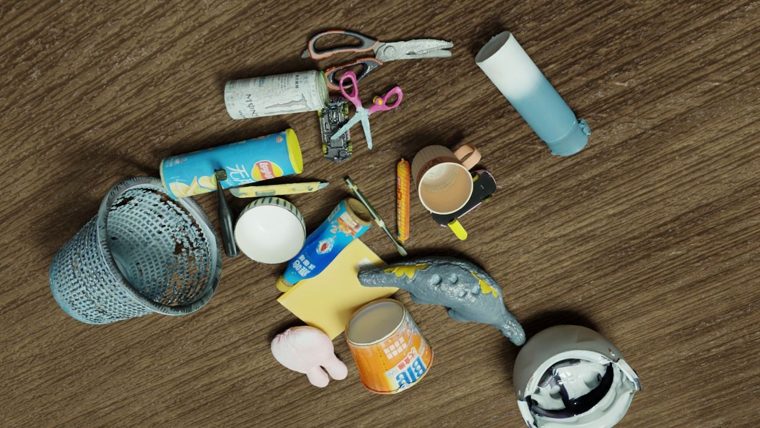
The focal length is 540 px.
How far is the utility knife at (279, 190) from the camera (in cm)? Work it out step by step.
Opposite edges: (230, 192), (326, 186)
Real size across the line of sight ≈ 15.8 cm
Apparent size = √((326 − 230)² + (192 − 186)²) = 96 px
Depth = focal length × real size ÷ apparent size = 540 × 15.8 ÷ 96 = 88.9 cm
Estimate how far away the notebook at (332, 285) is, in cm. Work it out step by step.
Opposite edges: (302, 321), (382, 260)
Real size across the line of sight ≈ 19.0 cm
Apparent size = √((382 − 302)² + (321 − 260)²) = 101 px
Depth = focal length × real size ÷ apparent size = 540 × 19.0 ÷ 101 = 101.6 cm
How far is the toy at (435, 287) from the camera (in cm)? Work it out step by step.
Opposite edges: (360, 270), (525, 334)
Real size across the line of sight ≈ 32.4 cm
Apparent size = √((525 − 360)² + (334 − 270)²) = 177 px
Depth = focal length × real size ÷ apparent size = 540 × 32.4 ÷ 177 = 98.8 cm
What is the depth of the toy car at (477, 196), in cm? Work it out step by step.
Opposite edges: (491, 173), (440, 225)
Real size across the line of sight ≈ 12.3 cm
Apparent size = √((491 − 440)² + (225 − 173)²) = 73 px
Depth = focal length × real size ÷ apparent size = 540 × 12.3 ÷ 73 = 91.0 cm
